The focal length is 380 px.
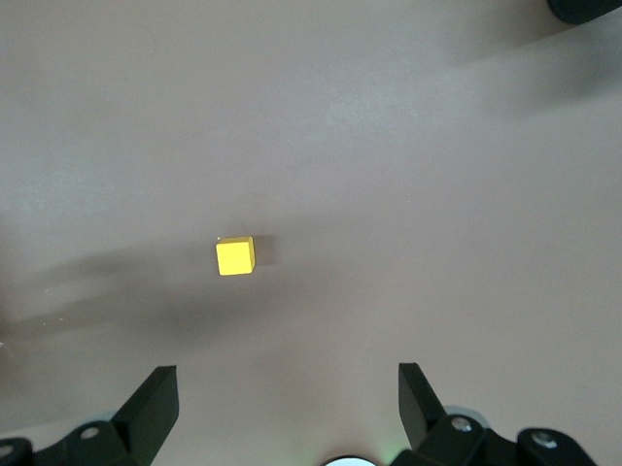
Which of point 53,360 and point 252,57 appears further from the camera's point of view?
point 53,360

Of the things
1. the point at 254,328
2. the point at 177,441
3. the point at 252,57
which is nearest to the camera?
the point at 252,57

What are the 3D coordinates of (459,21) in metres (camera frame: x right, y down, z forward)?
(0.213, -0.311, 0.545)

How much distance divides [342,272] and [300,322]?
0.113 m

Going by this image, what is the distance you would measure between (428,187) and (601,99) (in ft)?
0.941

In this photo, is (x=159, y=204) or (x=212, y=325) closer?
(x=159, y=204)

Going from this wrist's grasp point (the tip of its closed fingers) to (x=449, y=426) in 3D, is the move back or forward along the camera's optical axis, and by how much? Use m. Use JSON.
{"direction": "back", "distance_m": 0.057}

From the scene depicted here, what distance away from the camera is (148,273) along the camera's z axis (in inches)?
24.54

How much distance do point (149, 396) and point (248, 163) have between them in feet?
1.622

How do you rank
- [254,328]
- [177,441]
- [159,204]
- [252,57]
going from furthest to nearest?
[177,441] > [254,328] > [159,204] > [252,57]

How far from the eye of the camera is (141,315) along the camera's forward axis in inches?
25.09

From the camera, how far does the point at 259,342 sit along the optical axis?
2.114 ft

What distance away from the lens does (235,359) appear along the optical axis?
2.136 feet

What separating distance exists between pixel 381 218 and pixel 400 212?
33 mm

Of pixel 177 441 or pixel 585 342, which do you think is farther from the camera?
pixel 177 441

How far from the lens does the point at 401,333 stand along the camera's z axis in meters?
0.638

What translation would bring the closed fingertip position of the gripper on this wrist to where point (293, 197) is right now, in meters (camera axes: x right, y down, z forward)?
(-0.022, -0.118, 0.433)

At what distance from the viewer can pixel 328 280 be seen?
62.2 centimetres

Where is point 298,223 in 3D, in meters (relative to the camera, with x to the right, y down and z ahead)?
(-0.023, -0.017, 0.605)

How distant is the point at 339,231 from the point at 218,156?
224 mm

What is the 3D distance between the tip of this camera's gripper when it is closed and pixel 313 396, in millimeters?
549

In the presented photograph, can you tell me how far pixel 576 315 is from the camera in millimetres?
629

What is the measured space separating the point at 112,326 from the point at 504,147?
70.9 cm

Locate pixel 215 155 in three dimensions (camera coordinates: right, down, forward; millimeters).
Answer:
(-153, -123, 586)

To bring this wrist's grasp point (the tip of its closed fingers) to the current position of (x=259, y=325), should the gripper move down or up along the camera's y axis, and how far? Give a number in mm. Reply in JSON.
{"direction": "down", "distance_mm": 95}

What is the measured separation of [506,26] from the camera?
0.545m

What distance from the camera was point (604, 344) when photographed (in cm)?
63.8
